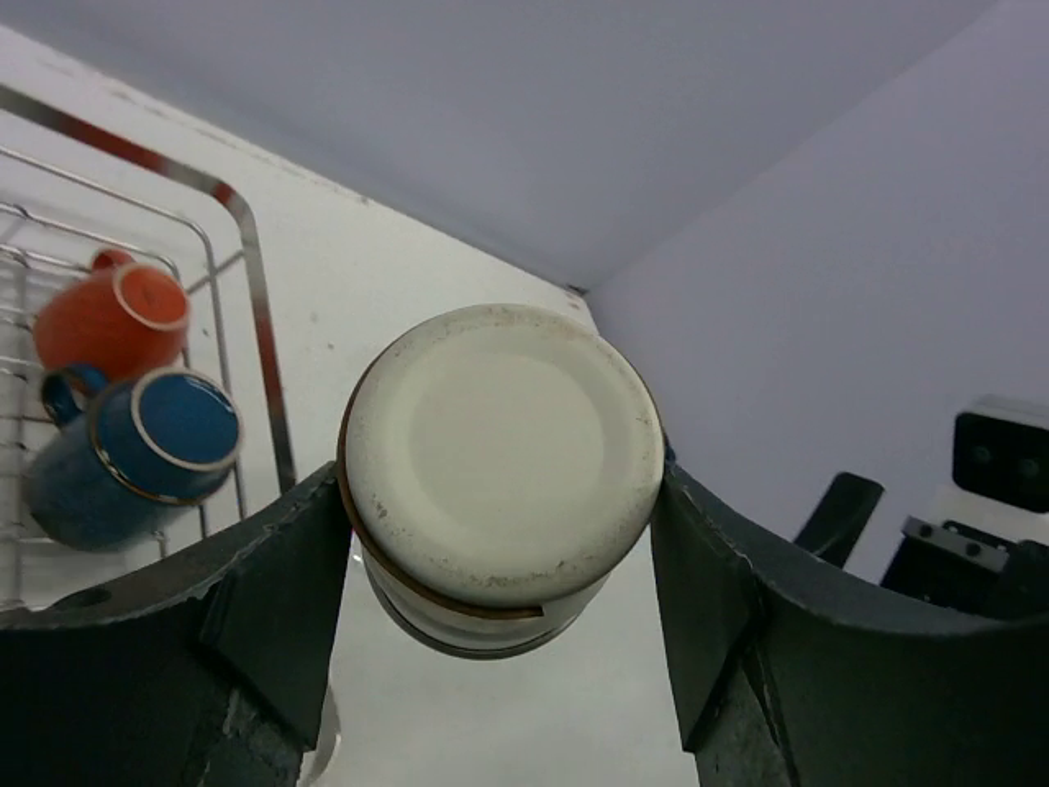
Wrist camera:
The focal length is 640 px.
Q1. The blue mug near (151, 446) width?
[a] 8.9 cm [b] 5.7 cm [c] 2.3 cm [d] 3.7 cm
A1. [a]

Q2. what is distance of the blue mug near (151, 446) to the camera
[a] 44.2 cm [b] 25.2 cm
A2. [b]

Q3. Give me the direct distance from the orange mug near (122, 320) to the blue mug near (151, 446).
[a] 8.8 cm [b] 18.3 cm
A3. [a]

